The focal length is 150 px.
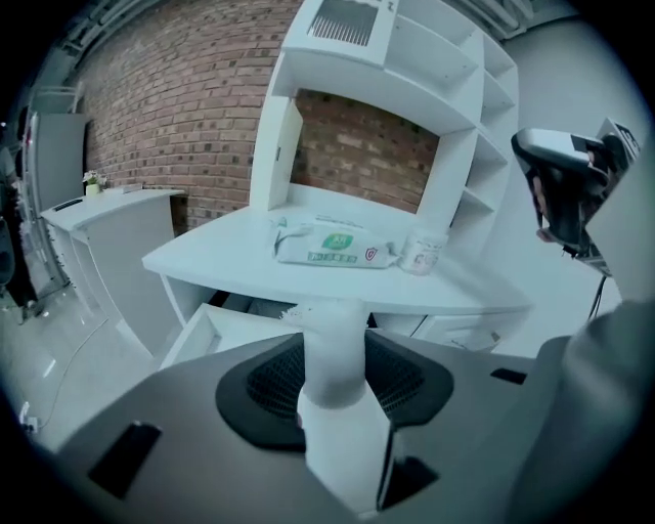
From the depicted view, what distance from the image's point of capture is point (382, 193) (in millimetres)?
726

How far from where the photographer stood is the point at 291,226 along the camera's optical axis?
0.579ft

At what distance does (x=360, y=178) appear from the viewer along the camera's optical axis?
27.01 inches

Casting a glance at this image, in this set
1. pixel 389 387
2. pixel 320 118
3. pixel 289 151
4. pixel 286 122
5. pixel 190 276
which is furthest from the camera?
pixel 320 118

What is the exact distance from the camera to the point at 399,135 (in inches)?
23.06

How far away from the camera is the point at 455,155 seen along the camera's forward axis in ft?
1.46

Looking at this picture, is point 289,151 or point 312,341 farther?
point 289,151

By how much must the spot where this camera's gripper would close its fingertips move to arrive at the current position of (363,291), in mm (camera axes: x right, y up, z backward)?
(32, 18, -62)

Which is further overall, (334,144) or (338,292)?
(334,144)

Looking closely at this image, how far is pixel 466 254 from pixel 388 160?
1.994 ft

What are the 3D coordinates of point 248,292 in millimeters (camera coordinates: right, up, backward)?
(-81, -32, -143)

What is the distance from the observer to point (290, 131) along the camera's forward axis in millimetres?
381

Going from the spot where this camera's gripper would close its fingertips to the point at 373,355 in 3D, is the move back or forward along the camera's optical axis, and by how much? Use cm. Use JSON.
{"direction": "back", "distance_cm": 3.2}

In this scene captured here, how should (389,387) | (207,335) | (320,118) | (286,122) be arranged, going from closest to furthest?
(389,387) → (207,335) → (286,122) → (320,118)

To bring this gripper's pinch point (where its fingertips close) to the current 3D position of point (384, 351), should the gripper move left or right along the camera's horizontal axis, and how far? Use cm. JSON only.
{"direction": "right", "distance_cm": 2.0}

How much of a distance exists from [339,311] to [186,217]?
1060 millimetres

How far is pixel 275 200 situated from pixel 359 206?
0.38m

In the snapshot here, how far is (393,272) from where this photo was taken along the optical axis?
231 millimetres

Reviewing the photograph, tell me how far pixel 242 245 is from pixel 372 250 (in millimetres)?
182

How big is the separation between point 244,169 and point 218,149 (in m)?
0.17

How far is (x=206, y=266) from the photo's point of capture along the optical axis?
14.5 centimetres

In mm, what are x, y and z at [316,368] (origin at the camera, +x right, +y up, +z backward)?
(-7, -65, -82)

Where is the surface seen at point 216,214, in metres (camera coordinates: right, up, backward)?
(-0.606, 0.250, -0.710)

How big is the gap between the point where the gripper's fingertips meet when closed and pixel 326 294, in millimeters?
49

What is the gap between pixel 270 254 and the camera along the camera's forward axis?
19.9cm

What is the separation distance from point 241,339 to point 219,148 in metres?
0.84

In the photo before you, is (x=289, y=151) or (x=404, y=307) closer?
(x=404, y=307)
